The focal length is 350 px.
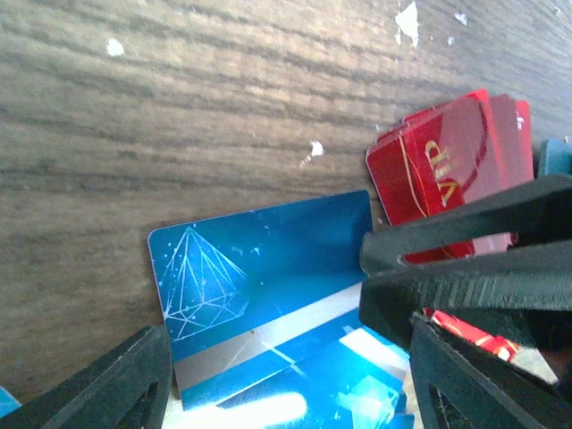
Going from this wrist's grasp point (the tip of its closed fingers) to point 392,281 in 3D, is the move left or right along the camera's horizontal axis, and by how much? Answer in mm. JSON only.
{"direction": "right", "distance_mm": 28}

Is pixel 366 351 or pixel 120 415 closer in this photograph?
pixel 120 415

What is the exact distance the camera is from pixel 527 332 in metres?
0.130

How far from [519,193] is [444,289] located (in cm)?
5.8

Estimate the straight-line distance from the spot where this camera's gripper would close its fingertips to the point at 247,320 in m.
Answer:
0.020

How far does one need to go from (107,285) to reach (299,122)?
0.078 m

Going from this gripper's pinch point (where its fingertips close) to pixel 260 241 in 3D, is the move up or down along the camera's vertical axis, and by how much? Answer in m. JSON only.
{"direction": "up", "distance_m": 0.027}

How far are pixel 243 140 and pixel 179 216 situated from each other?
0.031 m

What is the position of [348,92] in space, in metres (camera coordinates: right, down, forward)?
(0.022, -0.048, 0.134)

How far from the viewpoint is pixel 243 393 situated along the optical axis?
4.30 inches

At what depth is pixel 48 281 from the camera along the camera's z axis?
8.3cm

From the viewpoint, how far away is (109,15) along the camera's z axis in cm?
8.9

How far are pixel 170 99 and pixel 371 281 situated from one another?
0.077 m

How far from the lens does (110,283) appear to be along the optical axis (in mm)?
91

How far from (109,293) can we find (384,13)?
145 millimetres

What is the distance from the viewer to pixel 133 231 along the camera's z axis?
0.093 metres

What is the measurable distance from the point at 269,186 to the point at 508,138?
0.138m

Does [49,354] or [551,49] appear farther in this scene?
[551,49]

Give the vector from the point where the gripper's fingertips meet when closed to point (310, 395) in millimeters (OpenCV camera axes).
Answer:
(7, 29, 29)

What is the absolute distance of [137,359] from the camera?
73 mm

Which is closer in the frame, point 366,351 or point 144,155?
point 144,155

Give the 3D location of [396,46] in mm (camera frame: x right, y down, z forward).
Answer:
(45, -73, 148)

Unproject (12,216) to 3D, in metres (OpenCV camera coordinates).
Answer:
(-0.063, 0.000, 0.079)

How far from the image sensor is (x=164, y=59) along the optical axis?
9.6 cm

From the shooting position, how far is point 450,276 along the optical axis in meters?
0.091

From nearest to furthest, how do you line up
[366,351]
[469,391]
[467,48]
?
[469,391] < [366,351] < [467,48]

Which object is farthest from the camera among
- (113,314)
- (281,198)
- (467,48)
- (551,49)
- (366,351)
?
(551,49)
